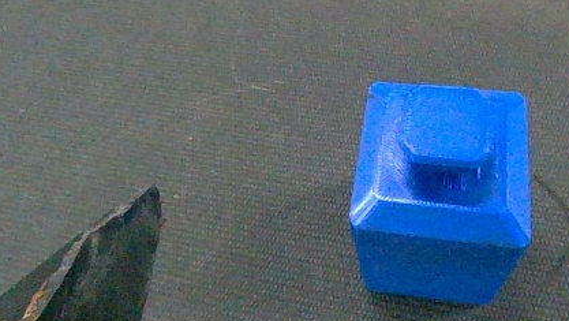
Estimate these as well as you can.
Prompt: How far should the jaws open to grab the blue bin @ column 442, row 202? Measure in cm.
Response: 4.4

